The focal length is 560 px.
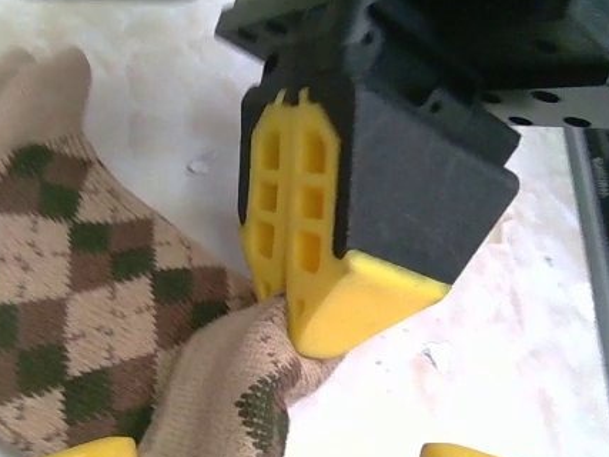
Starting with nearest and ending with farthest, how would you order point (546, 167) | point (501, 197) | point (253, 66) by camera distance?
point (501, 197) → point (253, 66) → point (546, 167)

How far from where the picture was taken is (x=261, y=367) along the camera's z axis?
129 mm

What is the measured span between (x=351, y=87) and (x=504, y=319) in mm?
174

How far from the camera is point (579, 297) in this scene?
30.2cm

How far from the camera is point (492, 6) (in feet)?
0.395

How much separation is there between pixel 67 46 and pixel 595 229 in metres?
0.317

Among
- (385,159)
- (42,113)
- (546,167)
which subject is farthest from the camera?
(546,167)

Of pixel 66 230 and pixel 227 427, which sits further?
pixel 66 230

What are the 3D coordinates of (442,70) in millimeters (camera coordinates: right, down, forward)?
(32, -37, 136)

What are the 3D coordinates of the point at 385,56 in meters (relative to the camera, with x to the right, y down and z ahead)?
(0.018, -0.038, 0.127)

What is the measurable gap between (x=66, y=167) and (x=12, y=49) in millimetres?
54

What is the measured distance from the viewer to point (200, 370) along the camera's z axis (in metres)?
0.137

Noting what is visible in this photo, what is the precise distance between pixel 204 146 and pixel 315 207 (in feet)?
0.307

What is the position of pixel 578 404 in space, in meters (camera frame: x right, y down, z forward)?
(0.122, 0.079, 0.250)

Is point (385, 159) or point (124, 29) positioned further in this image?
point (124, 29)

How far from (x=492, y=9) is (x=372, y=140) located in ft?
0.121

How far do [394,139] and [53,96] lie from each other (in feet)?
0.379

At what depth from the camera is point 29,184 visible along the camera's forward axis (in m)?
0.157

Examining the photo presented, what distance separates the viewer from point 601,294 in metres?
0.316

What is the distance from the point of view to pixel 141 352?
0.478ft

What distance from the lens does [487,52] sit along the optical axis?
0.129 m

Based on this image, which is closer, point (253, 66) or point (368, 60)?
point (368, 60)

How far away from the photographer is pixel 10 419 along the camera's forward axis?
0.119 m
